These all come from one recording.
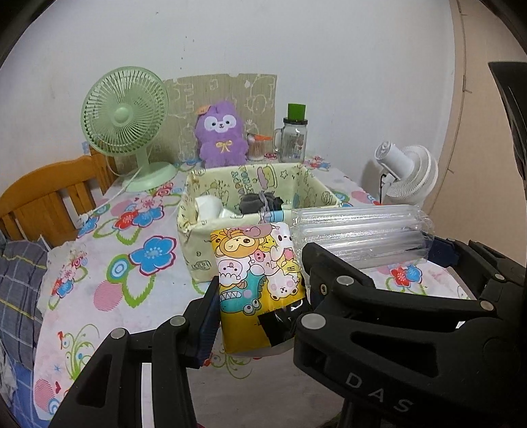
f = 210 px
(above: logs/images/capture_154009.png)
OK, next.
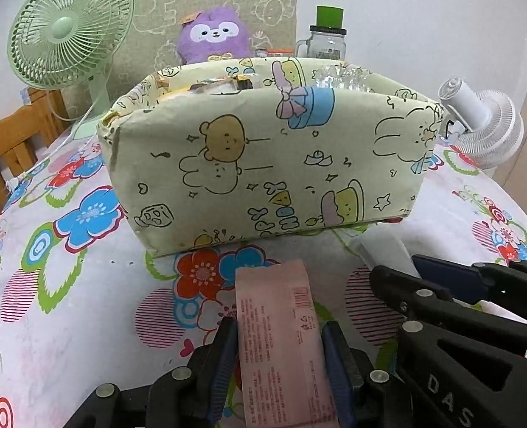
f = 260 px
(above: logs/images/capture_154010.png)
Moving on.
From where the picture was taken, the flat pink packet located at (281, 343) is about 104 millimetres away.
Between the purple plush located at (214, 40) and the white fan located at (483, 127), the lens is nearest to the purple plush.
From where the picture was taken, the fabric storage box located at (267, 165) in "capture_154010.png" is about 130 millimetres away.
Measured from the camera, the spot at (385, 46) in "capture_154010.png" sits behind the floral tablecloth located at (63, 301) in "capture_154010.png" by 405 millimetres.
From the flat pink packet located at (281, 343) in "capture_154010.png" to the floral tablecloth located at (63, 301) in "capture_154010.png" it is 158 millimetres.
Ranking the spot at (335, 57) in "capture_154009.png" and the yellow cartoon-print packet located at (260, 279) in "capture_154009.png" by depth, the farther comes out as the spot at (335, 57) in "capture_154009.png".
